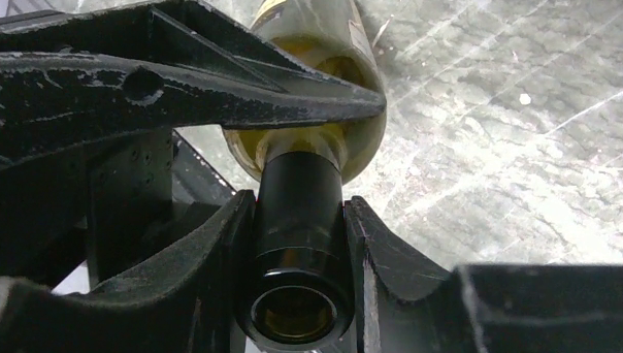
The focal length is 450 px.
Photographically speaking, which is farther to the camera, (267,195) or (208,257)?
(267,195)

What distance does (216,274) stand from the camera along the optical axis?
0.305 feet

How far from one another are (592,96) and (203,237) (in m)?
0.271

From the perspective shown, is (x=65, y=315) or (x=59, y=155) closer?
(x=65, y=315)

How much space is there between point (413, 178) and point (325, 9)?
0.560 feet

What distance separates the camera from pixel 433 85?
12.86 inches

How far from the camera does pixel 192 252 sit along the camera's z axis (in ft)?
0.308

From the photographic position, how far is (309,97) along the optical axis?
0.431ft

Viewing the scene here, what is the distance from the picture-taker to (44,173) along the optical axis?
11.8 cm

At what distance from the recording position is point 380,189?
0.365 m

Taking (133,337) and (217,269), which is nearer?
(133,337)

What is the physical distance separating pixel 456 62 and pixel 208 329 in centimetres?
28.1

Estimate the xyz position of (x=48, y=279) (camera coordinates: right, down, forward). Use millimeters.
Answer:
(-83, 32, 145)

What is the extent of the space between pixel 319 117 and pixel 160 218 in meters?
0.085

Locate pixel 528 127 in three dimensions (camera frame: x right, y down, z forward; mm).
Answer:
(146, -33, 296)

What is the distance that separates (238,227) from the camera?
117 millimetres

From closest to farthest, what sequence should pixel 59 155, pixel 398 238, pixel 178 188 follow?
1. pixel 398 238
2. pixel 59 155
3. pixel 178 188

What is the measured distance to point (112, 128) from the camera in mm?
103

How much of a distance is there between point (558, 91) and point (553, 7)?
2.11 inches

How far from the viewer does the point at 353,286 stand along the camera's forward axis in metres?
0.119

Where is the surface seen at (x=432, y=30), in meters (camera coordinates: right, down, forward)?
(0.089, -0.107, 0.320)

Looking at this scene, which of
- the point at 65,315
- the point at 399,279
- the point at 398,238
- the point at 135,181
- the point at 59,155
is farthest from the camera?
the point at 135,181

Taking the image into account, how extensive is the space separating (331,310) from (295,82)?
0.068 meters
